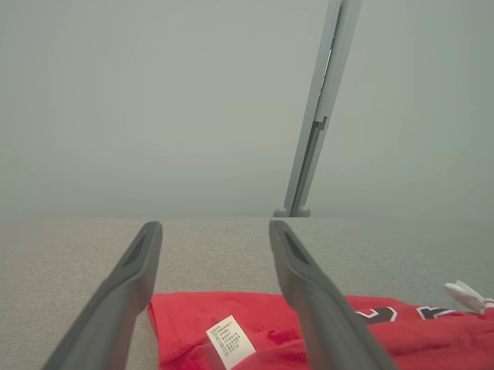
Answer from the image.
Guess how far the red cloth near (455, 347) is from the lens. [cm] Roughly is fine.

19 cm

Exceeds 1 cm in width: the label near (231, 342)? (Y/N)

Y

